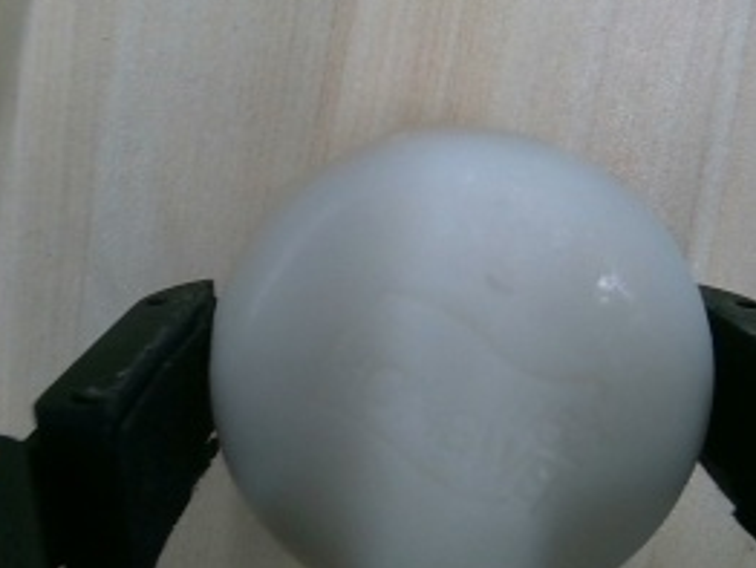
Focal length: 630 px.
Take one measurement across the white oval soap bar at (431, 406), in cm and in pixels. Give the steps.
Real size: about 5.9 cm
Edges: (289, 549), (636, 202)
Size in pixels = sqrt((636 - 289)^2 + (549 - 202)^2) = 491 px
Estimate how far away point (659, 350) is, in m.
0.071
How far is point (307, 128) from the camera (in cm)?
10.6
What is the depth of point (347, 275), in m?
0.070
